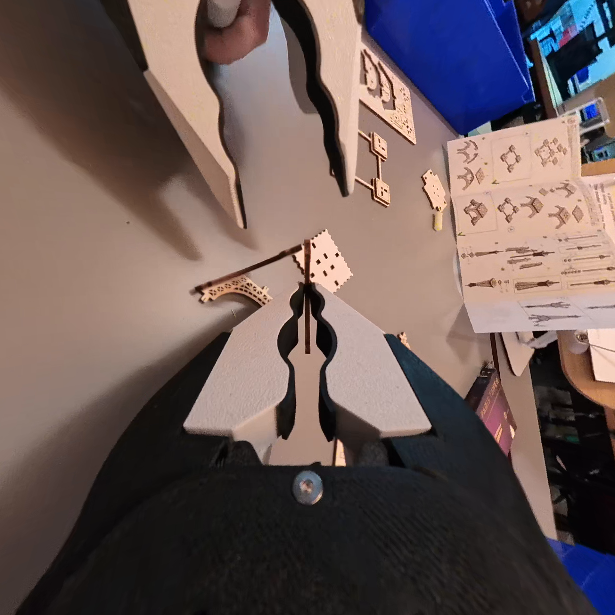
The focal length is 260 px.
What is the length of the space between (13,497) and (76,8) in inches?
9.15

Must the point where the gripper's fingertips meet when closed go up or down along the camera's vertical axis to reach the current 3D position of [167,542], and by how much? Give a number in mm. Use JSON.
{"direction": "down", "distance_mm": 53}

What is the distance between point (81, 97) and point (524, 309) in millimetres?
435

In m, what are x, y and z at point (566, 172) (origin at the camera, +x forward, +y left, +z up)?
(0.361, -0.363, 0.189)

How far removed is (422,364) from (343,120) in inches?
4.34

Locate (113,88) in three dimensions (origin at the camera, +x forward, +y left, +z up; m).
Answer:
(0.141, 0.106, 0.119)

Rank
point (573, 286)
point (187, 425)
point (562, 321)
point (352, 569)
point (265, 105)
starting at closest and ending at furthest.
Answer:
point (352, 569)
point (187, 425)
point (265, 105)
point (562, 321)
point (573, 286)

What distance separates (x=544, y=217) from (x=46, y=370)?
0.52 m

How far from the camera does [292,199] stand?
20.6 cm

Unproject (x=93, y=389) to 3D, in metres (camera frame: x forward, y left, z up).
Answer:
(0.116, 0.096, -0.036)

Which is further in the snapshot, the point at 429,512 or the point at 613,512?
the point at 613,512

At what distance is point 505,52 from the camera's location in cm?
33.5

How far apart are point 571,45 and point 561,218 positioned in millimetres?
4807

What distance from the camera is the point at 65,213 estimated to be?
0.12 m

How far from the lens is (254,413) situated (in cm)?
6.7

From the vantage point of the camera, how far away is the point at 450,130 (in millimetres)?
452

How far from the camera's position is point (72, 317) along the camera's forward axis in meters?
0.12

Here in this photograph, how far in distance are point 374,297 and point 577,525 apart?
230.7cm

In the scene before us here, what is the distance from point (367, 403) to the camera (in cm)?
7.0

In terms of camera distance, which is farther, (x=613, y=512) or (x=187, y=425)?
(x=613, y=512)

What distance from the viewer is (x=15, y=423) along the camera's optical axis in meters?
0.10

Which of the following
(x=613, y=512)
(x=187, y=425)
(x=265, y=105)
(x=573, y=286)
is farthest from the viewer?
(x=613, y=512)

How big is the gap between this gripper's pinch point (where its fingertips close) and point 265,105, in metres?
0.16

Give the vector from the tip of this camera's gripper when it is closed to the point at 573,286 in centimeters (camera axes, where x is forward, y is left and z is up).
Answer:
(16.4, -32.6, 1.1)

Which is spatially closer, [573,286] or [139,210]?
[139,210]

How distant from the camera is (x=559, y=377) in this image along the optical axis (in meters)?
1.37

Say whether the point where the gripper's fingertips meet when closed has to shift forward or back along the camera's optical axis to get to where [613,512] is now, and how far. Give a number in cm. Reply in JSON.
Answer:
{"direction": "forward", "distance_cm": 100.4}
